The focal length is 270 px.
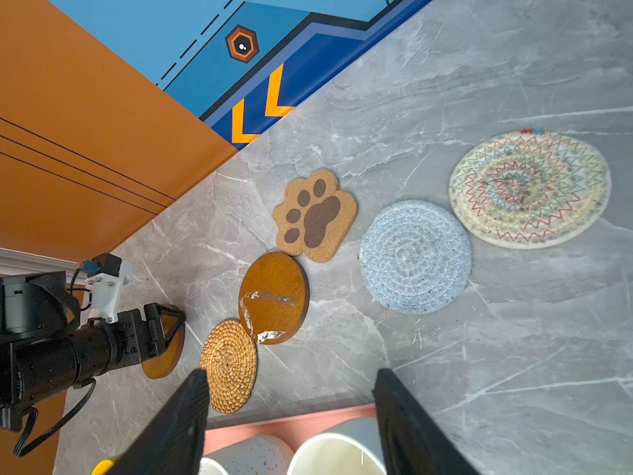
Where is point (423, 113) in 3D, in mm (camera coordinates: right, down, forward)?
(123, -135, 317)

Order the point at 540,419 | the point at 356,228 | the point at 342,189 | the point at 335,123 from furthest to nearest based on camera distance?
the point at 335,123 > the point at 342,189 > the point at 356,228 > the point at 540,419

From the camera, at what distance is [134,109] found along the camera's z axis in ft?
1.295

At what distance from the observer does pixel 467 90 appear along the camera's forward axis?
29.9 cm

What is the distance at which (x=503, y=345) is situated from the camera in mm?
228

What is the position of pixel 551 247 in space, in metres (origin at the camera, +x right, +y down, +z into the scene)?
(0.186, 0.007, 0.230)

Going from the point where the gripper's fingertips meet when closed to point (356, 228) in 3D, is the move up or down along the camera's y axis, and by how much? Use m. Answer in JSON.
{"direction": "up", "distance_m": 0.059}

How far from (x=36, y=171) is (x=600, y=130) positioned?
0.766 m

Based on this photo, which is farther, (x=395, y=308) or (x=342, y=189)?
(x=342, y=189)

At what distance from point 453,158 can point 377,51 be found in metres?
0.201

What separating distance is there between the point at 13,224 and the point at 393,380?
816mm

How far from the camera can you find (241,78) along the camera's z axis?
15.73 inches

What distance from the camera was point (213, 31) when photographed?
34.0 cm

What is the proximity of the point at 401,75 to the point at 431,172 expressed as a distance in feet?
0.463

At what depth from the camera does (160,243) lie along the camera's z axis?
0.534 meters

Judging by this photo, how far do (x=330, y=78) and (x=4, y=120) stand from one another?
1.644ft

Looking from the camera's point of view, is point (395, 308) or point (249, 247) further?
point (249, 247)

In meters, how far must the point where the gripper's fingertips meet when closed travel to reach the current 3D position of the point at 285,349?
0.243

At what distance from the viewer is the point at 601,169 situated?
0.731 feet

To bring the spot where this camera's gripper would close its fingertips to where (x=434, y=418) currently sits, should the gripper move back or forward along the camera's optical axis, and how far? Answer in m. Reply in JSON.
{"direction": "forward", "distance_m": 0.142}

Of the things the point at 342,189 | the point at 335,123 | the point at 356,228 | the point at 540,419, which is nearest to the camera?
the point at 540,419

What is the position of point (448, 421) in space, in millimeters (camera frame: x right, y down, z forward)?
(107, 141, 232)

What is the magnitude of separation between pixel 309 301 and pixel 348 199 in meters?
0.124

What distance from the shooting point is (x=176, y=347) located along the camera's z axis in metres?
0.410

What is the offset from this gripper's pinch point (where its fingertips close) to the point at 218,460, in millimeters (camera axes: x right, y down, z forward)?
(-72, 124, 123)

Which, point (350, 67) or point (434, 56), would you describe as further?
point (350, 67)

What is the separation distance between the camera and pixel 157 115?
0.413 meters
